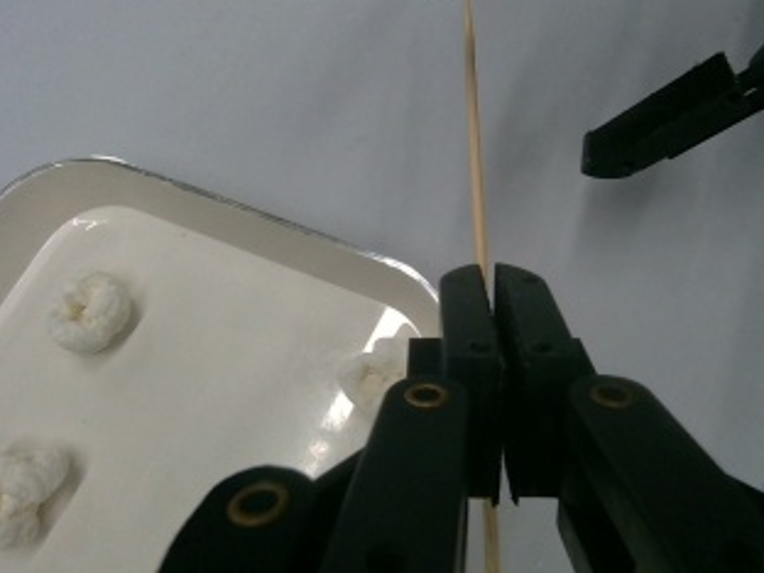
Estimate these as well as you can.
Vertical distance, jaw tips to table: 46mm
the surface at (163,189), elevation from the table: 17mm
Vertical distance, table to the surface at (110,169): 18mm
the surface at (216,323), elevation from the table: 0mm
